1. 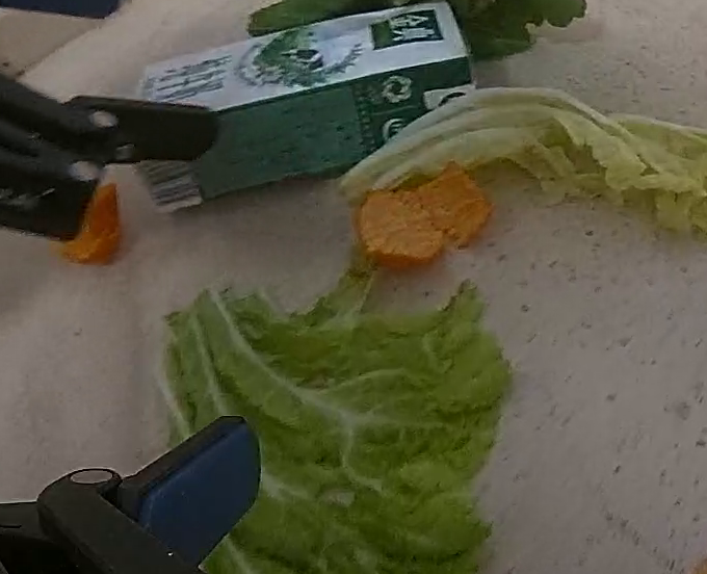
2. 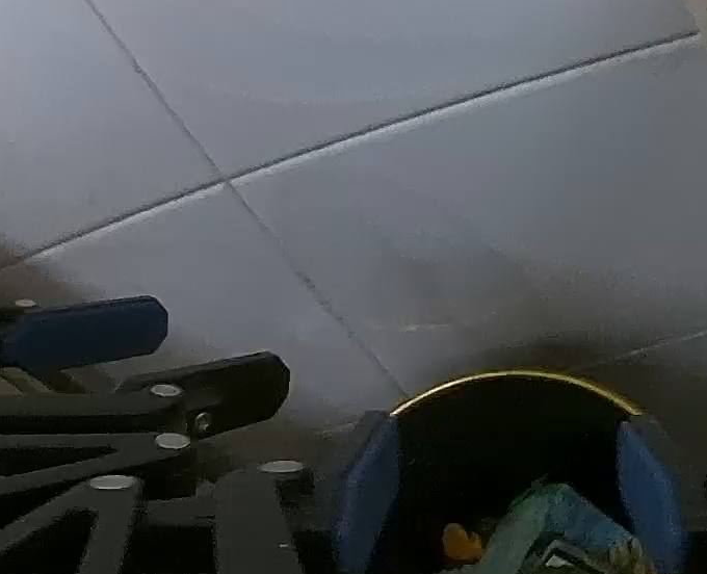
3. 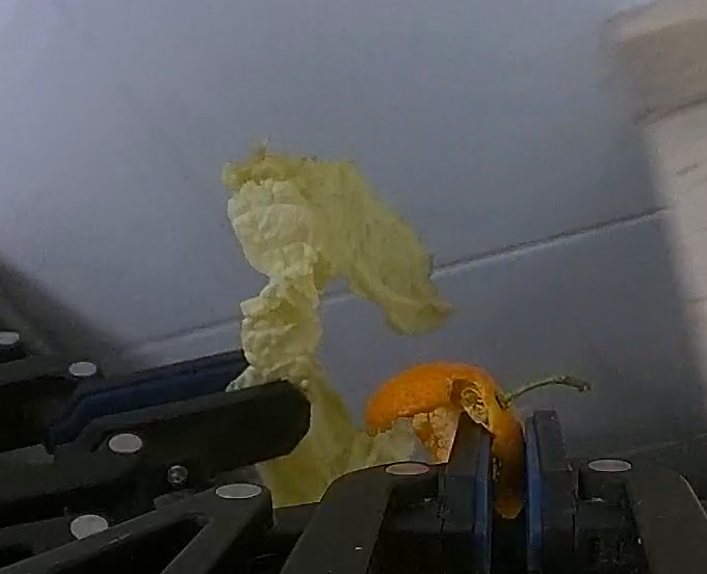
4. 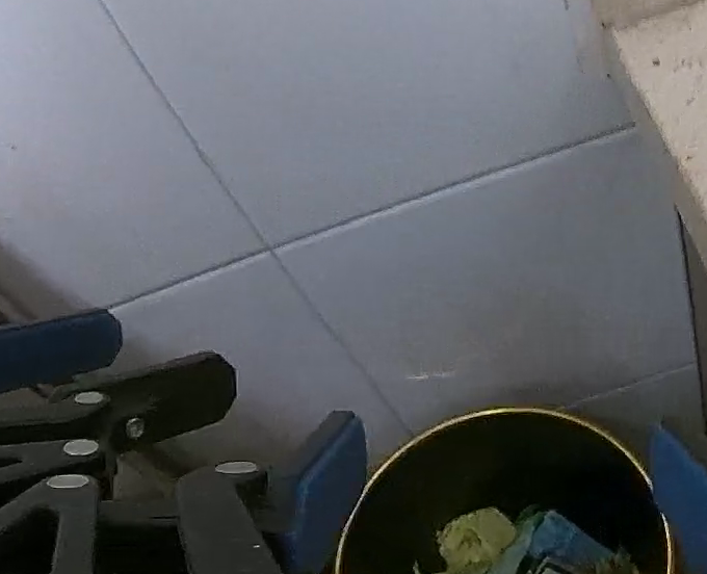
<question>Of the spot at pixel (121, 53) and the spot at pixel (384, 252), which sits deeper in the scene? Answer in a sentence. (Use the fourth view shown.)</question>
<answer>Between the spot at pixel (121, 53) and the spot at pixel (384, 252), the one lying at greater depth is the spot at pixel (384, 252).</answer>
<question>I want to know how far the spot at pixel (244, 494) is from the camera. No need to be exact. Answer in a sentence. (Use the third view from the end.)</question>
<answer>The estimated depth of the spot at pixel (244, 494) from the camera is 9 cm.</answer>
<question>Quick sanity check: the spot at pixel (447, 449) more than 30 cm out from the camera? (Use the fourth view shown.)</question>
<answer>Yes</answer>
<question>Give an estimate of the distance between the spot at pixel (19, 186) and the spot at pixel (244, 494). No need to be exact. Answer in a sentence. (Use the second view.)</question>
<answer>Taking depth into account, the spot at pixel (19, 186) and the spot at pixel (244, 494) are 30 cm apart.</answer>
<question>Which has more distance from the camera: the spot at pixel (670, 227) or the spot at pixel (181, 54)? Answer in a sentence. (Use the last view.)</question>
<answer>Of the spot at pixel (181, 54) and the spot at pixel (670, 227), the one farther from the camera is the spot at pixel (670, 227).</answer>
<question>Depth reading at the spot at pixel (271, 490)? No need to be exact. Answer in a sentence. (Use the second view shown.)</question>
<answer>The spot at pixel (271, 490) lies at roughly 9 cm from the camera.</answer>
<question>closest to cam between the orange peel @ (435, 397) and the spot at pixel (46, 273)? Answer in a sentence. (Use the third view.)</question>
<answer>Measured from the camera, the closer of the orange peel @ (435, 397) and the spot at pixel (46, 273) is the orange peel @ (435, 397).</answer>
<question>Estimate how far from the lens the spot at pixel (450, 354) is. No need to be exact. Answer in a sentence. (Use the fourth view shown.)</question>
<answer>The picture puts the spot at pixel (450, 354) at a depth of 51 cm.</answer>
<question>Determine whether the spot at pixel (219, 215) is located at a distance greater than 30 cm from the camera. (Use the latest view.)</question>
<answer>Yes</answer>
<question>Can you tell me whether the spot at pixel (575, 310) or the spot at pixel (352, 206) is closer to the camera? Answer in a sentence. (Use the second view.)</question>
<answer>The nearer to the camera, of the spot at pixel (575, 310) and the spot at pixel (352, 206), is the spot at pixel (352, 206).</answer>
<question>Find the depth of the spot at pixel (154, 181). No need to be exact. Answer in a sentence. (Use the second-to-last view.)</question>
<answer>From where the picture was taken, the spot at pixel (154, 181) is about 36 cm away.</answer>
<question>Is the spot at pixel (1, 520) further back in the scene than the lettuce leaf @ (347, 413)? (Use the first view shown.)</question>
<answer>No</answer>
